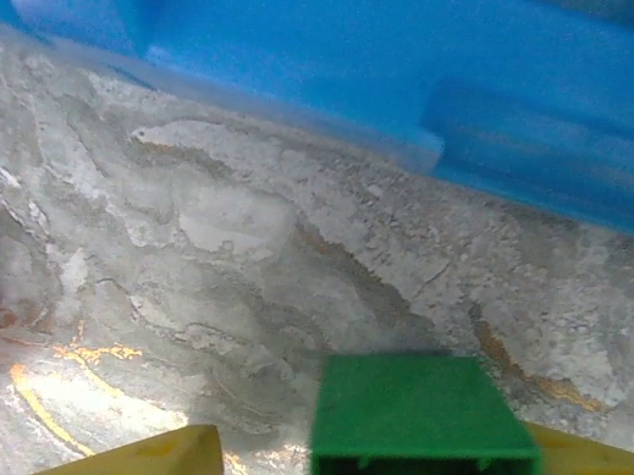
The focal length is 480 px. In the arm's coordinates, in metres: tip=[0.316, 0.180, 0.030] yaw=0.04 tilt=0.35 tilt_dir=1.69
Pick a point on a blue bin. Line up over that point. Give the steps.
Blue bin: at (573, 93)
Spot straight below the gripper: (353, 444)
Gap right in the image ≈ 0.022 m
Gap up in the image ≈ 0.055 m
Image right, in the arm's axes = (cos(yaw), sin(yaw)) = (cos(0.04), sin(0.04)) = (0.999, 0.040)
Image up, in the arm's axes = (-sin(yaw), cos(yaw)) = (-0.040, 0.999)
Move = gap right × image right + gap up × image up = 0.022 × (0.999, 0.040) + 0.055 × (-0.040, 0.999) = (0.020, 0.056) m
New position = tip + move = (0.316, 0.180) + (0.020, 0.056) = (0.336, 0.236) m
Length of the move = √(0.020² + 0.056²) = 0.059 m
Lined up before the move (within 0.02 m)? 0.059 ≥ 0.02, so no
